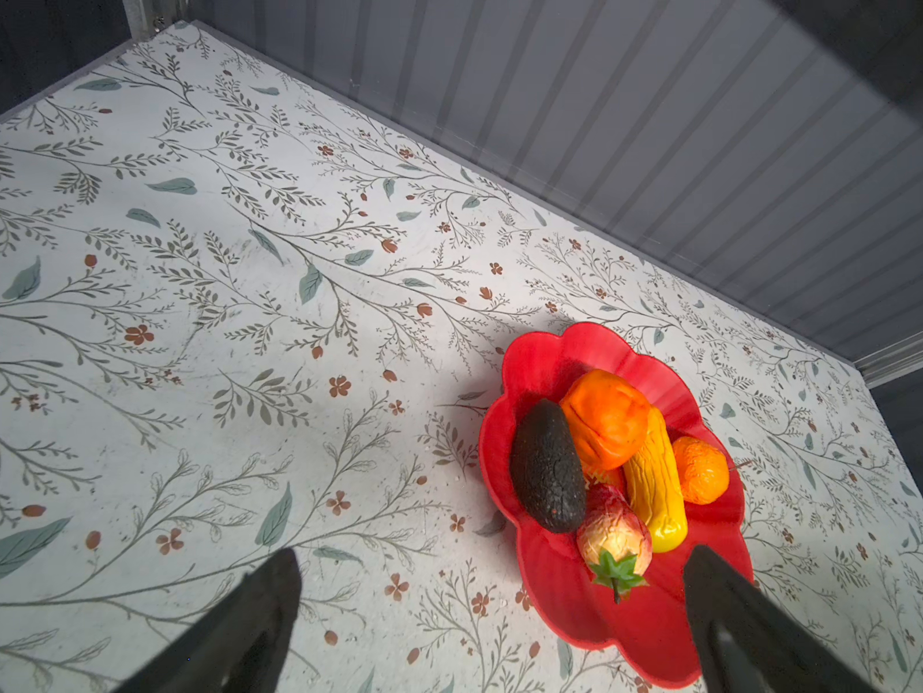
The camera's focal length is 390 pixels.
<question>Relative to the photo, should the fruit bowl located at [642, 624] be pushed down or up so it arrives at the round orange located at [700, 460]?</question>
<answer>up</answer>
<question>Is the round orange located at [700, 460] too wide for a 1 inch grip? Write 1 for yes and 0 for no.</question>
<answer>1</answer>
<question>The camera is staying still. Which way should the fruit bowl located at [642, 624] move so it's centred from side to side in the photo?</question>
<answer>left</answer>
